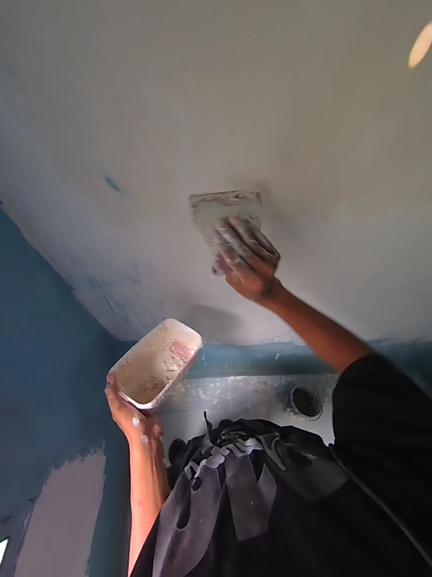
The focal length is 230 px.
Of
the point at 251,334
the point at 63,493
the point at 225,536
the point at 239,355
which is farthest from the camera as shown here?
the point at 239,355

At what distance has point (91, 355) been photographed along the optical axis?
0.70 m

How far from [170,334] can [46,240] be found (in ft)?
1.08

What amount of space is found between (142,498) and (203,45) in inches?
29.34

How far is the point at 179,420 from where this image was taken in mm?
1433

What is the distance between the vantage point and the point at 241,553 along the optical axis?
207 millimetres

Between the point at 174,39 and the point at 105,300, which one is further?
the point at 105,300

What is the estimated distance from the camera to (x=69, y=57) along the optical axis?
34.8 centimetres

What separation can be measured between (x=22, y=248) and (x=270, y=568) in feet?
1.82

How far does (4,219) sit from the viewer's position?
1.229 feet

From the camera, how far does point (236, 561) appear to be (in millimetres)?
202

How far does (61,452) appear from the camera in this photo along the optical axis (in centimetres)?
55.1

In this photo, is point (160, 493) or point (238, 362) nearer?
point (160, 493)

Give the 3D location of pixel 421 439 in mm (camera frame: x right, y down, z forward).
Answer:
(278, 204, 305)

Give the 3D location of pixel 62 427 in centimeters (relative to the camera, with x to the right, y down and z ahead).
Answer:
(-38.3, 34.4, 56.1)

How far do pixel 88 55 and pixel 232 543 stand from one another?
2.228 ft

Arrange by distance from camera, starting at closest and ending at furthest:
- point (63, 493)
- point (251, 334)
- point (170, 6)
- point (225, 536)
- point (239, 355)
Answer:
point (225, 536)
point (170, 6)
point (63, 493)
point (251, 334)
point (239, 355)

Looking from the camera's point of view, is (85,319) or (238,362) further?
(238,362)

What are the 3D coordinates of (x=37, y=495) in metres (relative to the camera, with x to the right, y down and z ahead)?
(-0.362, 0.418, 0.456)

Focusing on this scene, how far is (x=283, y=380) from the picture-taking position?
63.09 inches

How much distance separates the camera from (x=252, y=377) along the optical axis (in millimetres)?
1552

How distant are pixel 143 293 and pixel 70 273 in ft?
0.56
